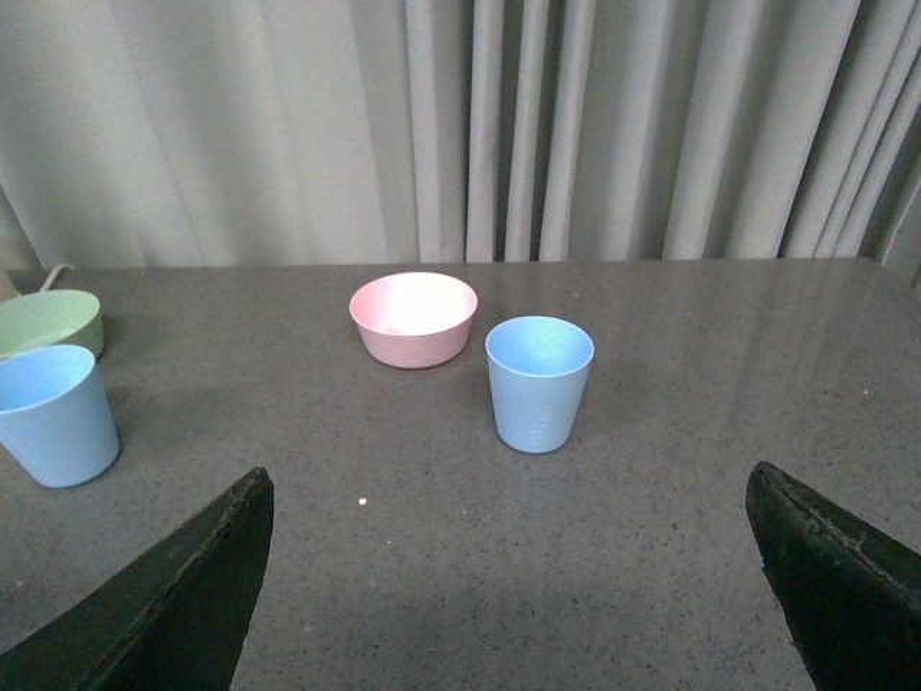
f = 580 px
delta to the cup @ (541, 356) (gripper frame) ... 2.1 in to the right / 6.2 in down / 12.2 in forward.
